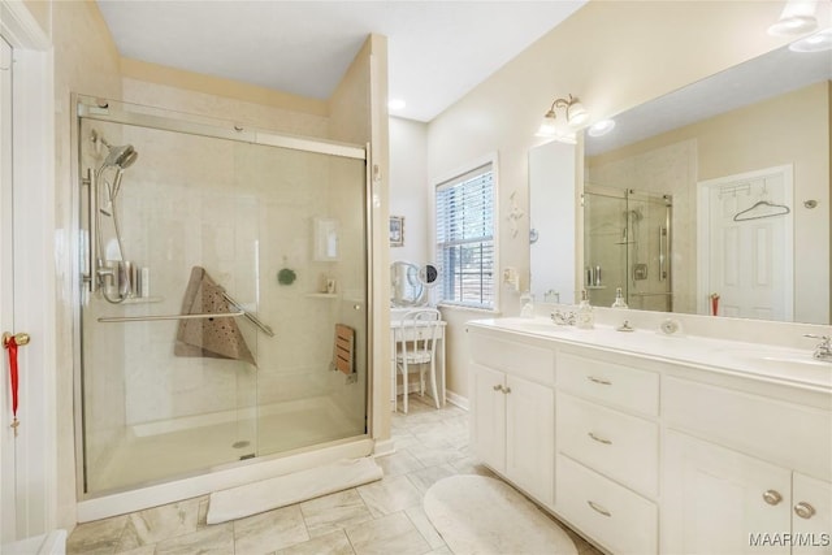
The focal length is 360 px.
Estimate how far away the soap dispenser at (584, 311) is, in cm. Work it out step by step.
Edge pixels: (584, 289), (584, 328)
Real size ≈ 22.0 cm
Apparent size = 328 − 289 = 39 px
Distance from the camera = focal length × real size ÷ apparent size = 360 × 22.0 ÷ 39 = 203.1 cm
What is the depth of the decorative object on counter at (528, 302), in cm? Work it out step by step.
Edge pixels: (527, 290), (527, 317)
Real size ≈ 18.7 cm
Apparent size = 317 − 290 = 27 px
Distance from the camera = focal length × real size ÷ apparent size = 360 × 18.7 ÷ 27 = 249.3 cm
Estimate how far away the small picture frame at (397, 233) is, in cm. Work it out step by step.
Edge pixels: (396, 215), (396, 247)
Real size ≈ 31.9 cm
Apparent size = 247 − 215 = 32 px
Distance from the camera = focal length × real size ÷ apparent size = 360 × 31.9 ÷ 32 = 358.9 cm
